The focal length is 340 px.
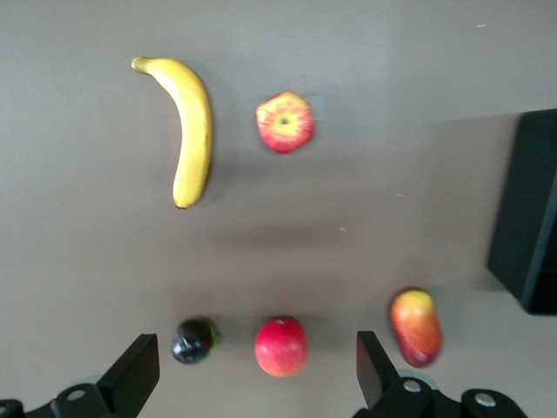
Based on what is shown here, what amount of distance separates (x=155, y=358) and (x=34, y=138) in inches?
17.02

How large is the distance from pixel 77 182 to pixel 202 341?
28.2 centimetres

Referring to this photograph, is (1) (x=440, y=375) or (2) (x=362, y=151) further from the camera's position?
(1) (x=440, y=375)

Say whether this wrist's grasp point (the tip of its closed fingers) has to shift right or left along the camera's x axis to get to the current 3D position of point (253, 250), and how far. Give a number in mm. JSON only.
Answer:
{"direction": "left", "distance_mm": 29}

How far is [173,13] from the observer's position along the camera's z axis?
15.62 inches

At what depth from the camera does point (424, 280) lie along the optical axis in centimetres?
49.3

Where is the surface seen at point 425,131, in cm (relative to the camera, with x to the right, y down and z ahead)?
(18.5, -10.4, 43.1)

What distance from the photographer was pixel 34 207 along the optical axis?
471mm

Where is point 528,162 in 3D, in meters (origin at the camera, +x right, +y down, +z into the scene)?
(0.298, -0.061, 0.402)

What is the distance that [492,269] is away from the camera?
0.470m

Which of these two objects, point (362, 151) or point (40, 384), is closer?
point (362, 151)

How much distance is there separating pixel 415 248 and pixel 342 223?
0.112m

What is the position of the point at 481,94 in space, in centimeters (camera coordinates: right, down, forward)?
(25.0, -14.8, 41.7)

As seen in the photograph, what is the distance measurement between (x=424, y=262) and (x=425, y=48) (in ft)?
0.931

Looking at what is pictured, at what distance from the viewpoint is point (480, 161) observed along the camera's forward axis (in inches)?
17.37

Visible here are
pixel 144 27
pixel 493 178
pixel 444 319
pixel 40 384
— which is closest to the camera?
pixel 144 27

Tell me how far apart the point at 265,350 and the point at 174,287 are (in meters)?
0.164

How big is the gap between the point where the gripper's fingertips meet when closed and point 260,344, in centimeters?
33.0

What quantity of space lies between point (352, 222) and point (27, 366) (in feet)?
1.891

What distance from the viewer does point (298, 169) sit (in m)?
0.449

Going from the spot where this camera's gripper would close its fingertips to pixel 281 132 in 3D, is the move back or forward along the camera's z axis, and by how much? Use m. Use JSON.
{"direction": "forward", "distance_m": 0.213}

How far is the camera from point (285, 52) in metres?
0.407

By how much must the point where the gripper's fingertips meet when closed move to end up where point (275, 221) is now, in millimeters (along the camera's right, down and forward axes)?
(2, -50, 306)

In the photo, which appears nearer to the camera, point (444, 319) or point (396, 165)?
point (396, 165)

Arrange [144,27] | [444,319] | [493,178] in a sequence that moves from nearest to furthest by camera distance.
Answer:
1. [144,27]
2. [493,178]
3. [444,319]

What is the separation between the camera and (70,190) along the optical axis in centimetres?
46.3

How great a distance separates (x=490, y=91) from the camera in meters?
0.416
